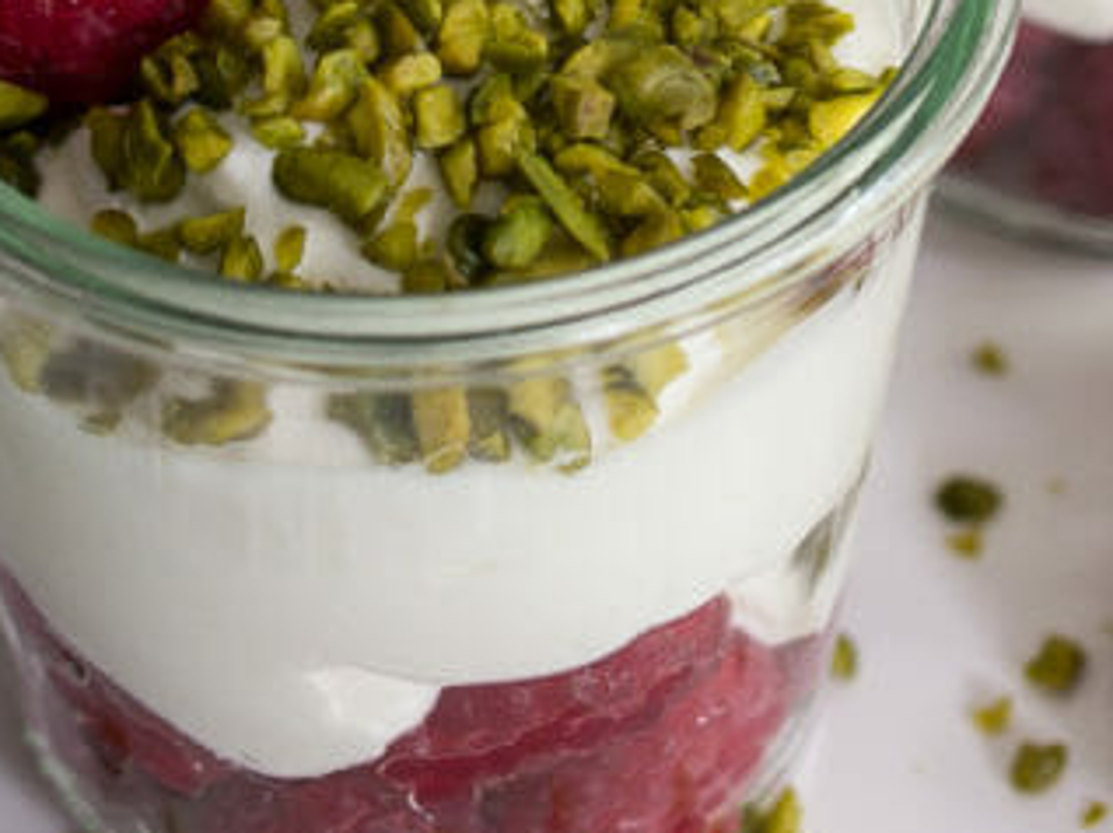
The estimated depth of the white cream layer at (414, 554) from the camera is 40.0 cm.
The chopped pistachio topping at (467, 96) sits 40.9 cm from the camera.
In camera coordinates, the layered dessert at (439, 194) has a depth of 40.3 cm.
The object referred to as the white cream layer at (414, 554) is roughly 6.0 cm long.
